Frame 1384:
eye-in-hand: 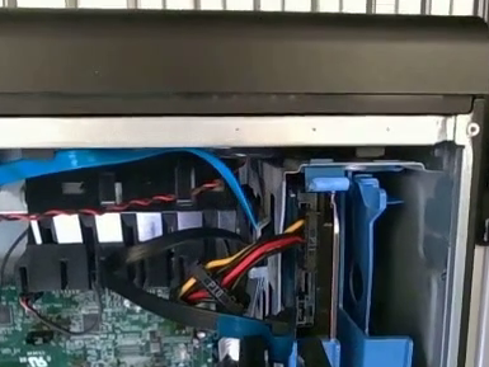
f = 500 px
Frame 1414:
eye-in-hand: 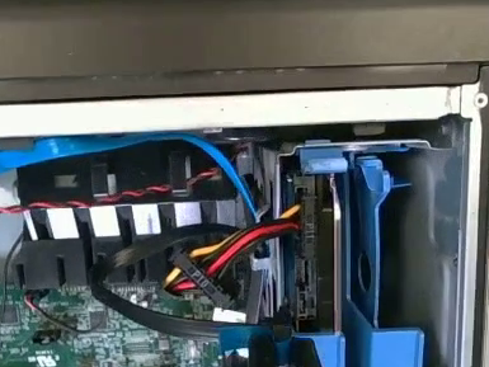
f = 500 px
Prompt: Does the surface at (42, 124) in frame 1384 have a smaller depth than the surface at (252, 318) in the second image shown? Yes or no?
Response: Yes.

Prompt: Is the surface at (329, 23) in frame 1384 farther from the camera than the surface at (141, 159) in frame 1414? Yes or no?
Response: No.

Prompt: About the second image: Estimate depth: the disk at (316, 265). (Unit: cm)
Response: 19.7cm.

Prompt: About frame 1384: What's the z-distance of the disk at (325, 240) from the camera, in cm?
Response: 20.8cm.

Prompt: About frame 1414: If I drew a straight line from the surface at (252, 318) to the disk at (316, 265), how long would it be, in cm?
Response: 8.7cm.

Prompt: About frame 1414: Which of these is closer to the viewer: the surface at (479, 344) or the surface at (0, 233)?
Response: The surface at (479, 344).

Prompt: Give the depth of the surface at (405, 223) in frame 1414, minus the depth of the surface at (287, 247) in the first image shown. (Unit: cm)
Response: 4.5cm.

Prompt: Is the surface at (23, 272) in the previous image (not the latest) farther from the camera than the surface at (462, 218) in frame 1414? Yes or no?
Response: Yes.

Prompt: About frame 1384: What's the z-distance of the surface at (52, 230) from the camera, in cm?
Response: 25.2cm.

